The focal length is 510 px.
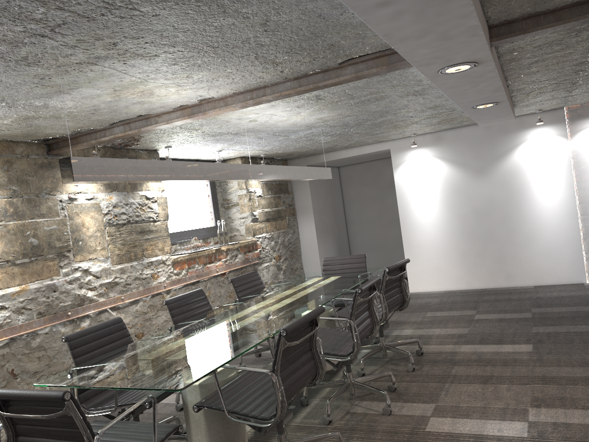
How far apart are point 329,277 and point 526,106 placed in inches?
118

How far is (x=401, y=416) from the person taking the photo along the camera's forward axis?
125 inches

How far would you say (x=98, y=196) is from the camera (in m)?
4.34

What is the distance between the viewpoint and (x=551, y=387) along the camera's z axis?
3315mm

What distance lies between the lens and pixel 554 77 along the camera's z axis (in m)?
4.20

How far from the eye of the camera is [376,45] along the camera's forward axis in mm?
2627

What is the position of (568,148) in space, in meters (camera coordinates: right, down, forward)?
(3.32, -0.87, 6.18)

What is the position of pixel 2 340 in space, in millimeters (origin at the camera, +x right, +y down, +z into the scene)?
(-1932, 792, 3369)

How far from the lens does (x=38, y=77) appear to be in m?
2.39

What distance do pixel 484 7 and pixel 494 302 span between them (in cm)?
431

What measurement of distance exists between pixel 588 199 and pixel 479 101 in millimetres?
1572

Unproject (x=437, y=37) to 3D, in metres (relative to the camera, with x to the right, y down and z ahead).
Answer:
(0.61, -0.78, 2.17)

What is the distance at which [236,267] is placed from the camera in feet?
19.9

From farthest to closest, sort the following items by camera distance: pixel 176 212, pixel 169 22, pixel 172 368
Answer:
1. pixel 176 212
2. pixel 172 368
3. pixel 169 22

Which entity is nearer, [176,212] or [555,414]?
[555,414]

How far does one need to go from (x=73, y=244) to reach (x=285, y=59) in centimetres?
244

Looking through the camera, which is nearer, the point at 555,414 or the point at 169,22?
the point at 169,22

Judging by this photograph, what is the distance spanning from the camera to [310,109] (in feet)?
13.4

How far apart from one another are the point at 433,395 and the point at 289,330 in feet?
5.23

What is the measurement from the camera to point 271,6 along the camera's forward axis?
1938mm

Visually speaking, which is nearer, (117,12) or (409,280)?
(117,12)

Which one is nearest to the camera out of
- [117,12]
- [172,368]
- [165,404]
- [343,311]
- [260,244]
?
[117,12]

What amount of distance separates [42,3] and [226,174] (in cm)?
178
